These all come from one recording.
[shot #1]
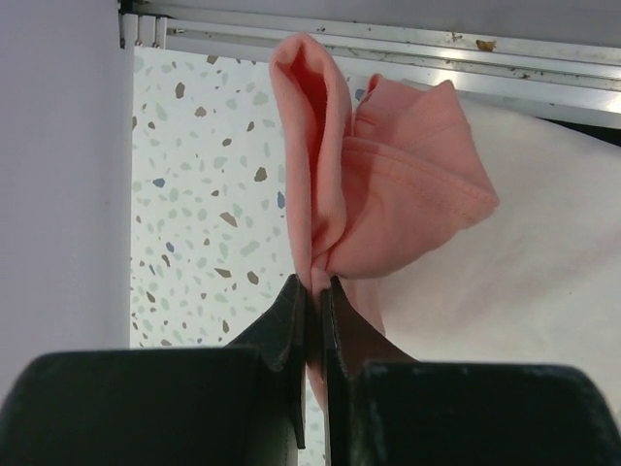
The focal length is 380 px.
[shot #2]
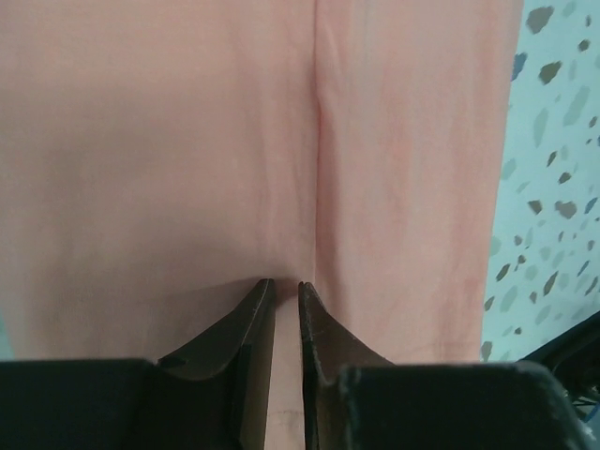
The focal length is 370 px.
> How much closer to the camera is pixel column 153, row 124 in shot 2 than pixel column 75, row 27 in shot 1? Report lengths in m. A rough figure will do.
0.32 m
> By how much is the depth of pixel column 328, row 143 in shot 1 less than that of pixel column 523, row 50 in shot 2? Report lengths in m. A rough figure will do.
0.06 m
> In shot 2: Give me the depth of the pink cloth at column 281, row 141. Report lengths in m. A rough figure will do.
0.14 m
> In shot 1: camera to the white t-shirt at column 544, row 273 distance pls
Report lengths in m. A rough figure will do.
0.29 m
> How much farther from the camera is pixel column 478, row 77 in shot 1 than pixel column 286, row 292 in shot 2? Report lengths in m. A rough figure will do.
0.19 m
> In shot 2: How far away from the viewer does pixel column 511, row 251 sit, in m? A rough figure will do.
0.24 m
